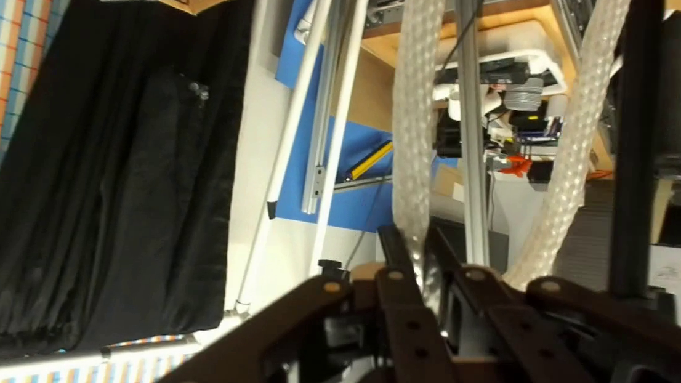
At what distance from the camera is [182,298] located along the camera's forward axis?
3.307 ft

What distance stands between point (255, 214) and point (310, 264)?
382 millimetres

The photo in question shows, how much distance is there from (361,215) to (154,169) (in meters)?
1.258

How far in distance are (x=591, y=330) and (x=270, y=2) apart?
1438 mm

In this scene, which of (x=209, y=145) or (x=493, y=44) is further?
(x=493, y=44)

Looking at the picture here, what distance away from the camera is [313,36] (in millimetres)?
1128

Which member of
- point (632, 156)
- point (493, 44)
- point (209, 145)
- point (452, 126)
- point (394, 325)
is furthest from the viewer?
point (452, 126)

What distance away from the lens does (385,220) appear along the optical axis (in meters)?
2.180

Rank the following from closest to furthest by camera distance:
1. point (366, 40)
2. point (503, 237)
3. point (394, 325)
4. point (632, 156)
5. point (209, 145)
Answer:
point (394, 325) < point (632, 156) < point (209, 145) < point (366, 40) < point (503, 237)

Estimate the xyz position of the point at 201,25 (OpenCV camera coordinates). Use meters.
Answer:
(-0.287, -0.343, 0.926)

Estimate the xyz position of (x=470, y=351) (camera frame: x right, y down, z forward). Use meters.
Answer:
(0.034, 0.042, 0.120)

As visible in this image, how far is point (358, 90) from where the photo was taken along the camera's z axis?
1.617 metres

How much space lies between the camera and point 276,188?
46.55 inches

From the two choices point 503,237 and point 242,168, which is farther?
point 503,237

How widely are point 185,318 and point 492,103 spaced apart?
0.994 m

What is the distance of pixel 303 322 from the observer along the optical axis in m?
0.104

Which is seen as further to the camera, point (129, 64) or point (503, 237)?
point (503, 237)

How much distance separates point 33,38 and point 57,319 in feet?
1.695

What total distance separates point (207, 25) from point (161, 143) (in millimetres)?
295

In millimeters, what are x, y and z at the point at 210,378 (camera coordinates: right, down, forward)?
(-25, 36, 86)

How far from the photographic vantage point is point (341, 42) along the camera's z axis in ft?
4.847

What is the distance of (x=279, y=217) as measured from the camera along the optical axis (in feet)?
5.136

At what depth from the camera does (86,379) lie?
3.095 ft
